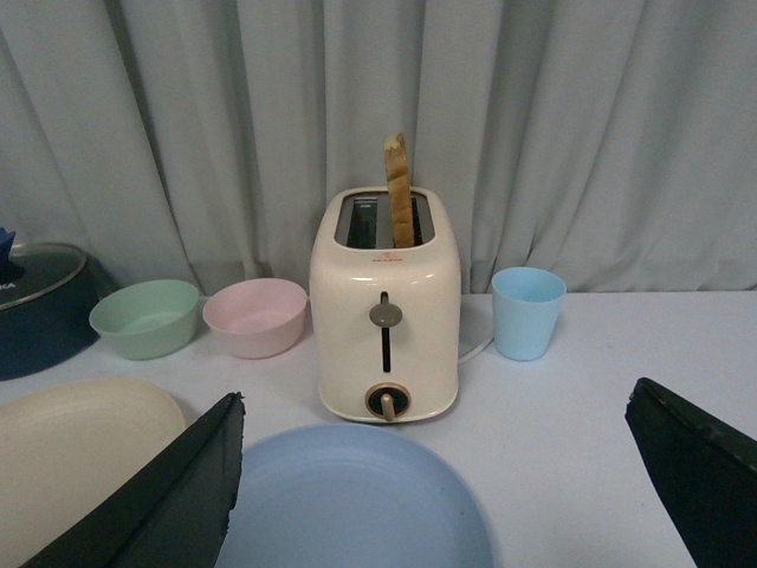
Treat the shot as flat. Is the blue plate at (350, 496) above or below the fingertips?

Below.

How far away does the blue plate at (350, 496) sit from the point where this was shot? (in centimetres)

Around 36.3 cm.

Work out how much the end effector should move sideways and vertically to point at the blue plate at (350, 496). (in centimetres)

Left 3.0 cm, down 25.1 cm.

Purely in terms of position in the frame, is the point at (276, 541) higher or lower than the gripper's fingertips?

Lower.

